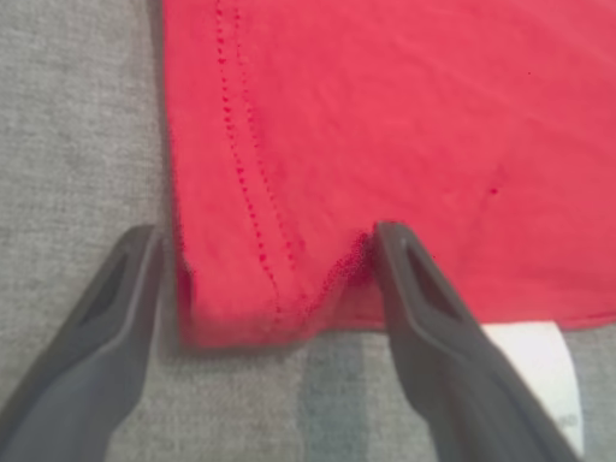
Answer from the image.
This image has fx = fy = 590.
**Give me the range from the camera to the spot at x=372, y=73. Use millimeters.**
142 millimeters

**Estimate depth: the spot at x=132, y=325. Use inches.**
3.2 inches

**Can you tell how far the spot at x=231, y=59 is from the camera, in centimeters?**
12.3 centimeters

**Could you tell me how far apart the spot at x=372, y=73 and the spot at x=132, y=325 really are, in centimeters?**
8.9 centimeters

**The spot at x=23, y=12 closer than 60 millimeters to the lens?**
nope

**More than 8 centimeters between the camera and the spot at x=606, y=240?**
yep

